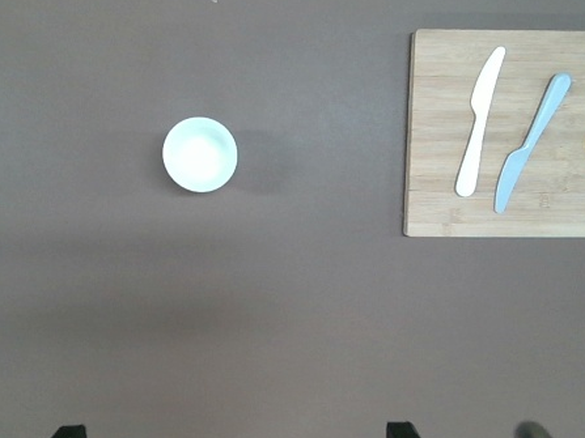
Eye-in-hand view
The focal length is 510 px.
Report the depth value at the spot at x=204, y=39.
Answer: ~58.7 cm
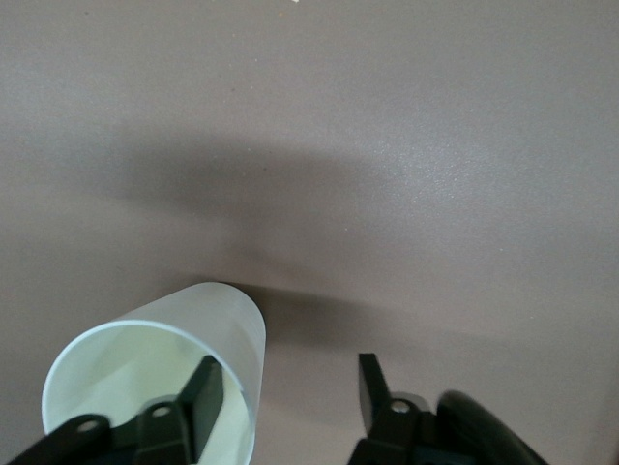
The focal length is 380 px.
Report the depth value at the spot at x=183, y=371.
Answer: ~20.3 cm
